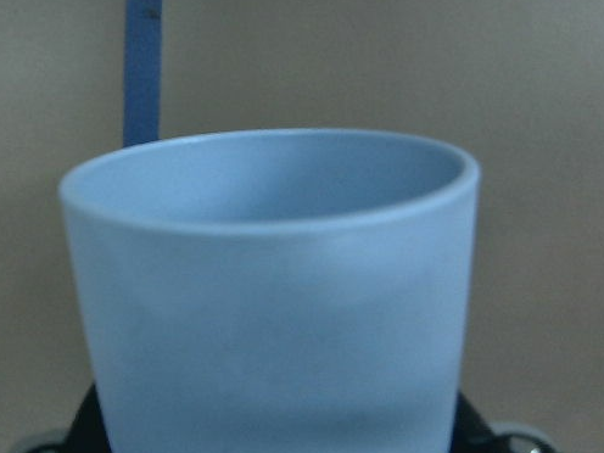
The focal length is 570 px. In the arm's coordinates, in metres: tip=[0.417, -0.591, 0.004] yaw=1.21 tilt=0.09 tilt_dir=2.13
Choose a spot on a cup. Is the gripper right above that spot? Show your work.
Cup: pixel (273, 275)
Where the gripper would land: (261, 373)
Offset right in the picture ~ -0.005 m, ignoring height (the point only appears right of the landing spot because of the viewpoint)
Offset up in the picture ~ 0.043 m
Picture right, in the arm's axes = (cos(yaw), sin(yaw)) = (cos(1.21), sin(1.21)) = (0.353, 0.936)
Picture up, in the arm's axes = (-sin(yaw), cos(yaw)) = (-0.936, 0.353)
Move = offset right * picture right + offset up * picture up = -0.005 * (0.353, 0.936) + 0.043 * (-0.936, 0.353) = (-0.042, 0.010) m
New position = tip + move = (0.417, -0.591) + (-0.042, 0.010) = (0.375, -0.581) m
Distance to move = sqrt((-0.042)**2 + 0.010**2) = 0.043 m
Lined up (within 0.02 m)? 0.043 >= 0.02, so no
